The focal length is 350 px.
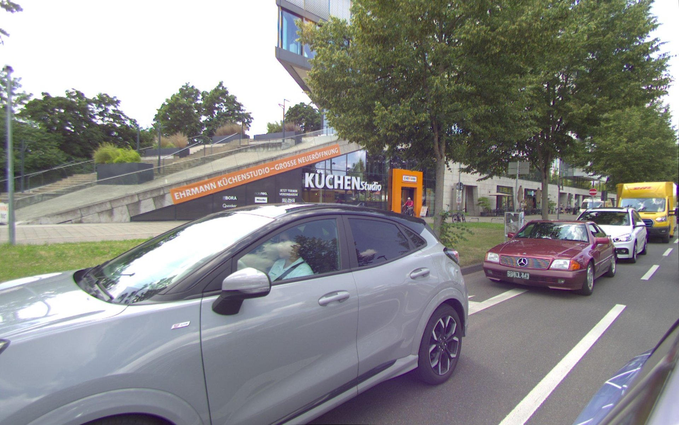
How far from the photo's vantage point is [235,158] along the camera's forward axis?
24.2m

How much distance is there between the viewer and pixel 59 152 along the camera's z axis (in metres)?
35.3

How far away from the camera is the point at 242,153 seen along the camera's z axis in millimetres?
25534

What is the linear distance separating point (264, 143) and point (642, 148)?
28889 millimetres

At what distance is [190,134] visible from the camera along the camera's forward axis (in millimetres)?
43631

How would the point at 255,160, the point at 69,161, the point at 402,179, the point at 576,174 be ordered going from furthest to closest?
the point at 576,174, the point at 69,161, the point at 402,179, the point at 255,160

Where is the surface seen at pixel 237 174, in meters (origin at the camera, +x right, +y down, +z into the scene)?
(-5.74, -1.91, 20.69)

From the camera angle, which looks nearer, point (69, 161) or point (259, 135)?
point (259, 135)

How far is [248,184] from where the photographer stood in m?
21.2

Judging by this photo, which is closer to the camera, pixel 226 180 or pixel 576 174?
pixel 226 180

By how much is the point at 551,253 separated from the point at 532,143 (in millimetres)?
13354

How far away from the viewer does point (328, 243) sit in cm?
402

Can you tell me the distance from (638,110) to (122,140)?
53350 mm

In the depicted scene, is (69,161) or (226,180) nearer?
(226,180)

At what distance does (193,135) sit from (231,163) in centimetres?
2612

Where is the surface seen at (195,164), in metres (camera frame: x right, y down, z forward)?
(-9.21, -2.75, 23.11)

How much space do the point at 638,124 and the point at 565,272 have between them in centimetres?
3005

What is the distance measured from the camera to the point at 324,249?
13.2ft

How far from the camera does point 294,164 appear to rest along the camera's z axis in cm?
2313

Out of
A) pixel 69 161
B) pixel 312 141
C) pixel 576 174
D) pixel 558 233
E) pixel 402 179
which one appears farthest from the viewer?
pixel 576 174

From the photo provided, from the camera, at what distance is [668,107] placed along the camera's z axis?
93.3 feet

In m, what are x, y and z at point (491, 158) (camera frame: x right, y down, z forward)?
(7.86, -2.39, 17.66)

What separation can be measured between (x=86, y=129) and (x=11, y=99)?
3563 centimetres
